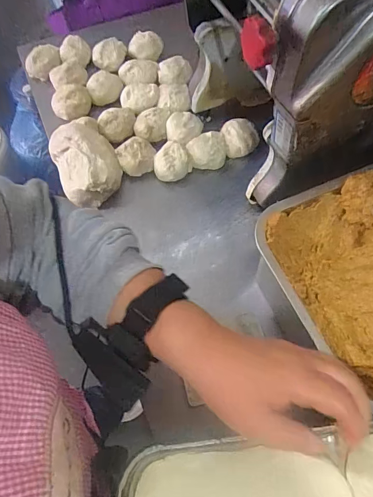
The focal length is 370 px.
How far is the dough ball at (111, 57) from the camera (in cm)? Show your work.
Opposite edges: (91, 54), (126, 54)
Physical size ≈ 7.2 cm
Size in the image = 126 - 91 = 35 px
Distance = focal length × physical size / size in the image = 370 × 7.2 / 35 = 76.1 cm
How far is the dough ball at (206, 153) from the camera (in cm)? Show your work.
Opposite edges: (187, 150), (226, 150)
Physical size ≈ 7.1 cm
Size in the image = 226 - 187 = 39 px
Distance = focal length × physical size / size in the image = 370 × 7.1 / 39 = 67.4 cm
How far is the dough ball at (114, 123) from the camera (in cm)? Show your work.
Opposite edges: (97, 120), (135, 120)
Physical size ≈ 7.1 cm
Size in the image = 135 - 97 = 38 px
Distance = focal length × physical size / size in the image = 370 × 7.1 / 38 = 69.1 cm
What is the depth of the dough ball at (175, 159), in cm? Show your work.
Opposite edges: (171, 141), (171, 182)
Physical size ≈ 7.4 cm
Size in the image = 182 - 141 = 41 px
Distance = focal length × physical size / size in the image = 370 × 7.4 / 41 = 66.8 cm
